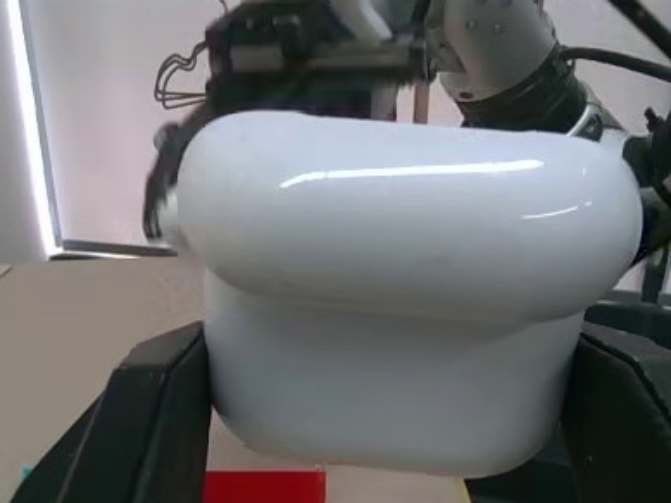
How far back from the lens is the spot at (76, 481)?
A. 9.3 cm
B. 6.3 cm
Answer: B
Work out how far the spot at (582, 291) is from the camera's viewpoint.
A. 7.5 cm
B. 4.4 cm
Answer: A
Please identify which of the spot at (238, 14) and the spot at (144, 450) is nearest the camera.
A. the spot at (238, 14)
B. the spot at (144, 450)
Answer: B
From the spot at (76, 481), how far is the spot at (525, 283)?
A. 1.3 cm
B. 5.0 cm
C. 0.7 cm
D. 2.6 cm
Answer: B
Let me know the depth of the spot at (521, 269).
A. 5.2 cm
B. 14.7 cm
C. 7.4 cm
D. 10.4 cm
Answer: C
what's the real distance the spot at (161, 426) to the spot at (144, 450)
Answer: 0.6 cm
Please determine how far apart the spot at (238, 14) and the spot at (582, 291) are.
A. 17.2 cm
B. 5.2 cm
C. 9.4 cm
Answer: A
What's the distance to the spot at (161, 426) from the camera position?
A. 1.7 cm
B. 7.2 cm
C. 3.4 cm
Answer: B
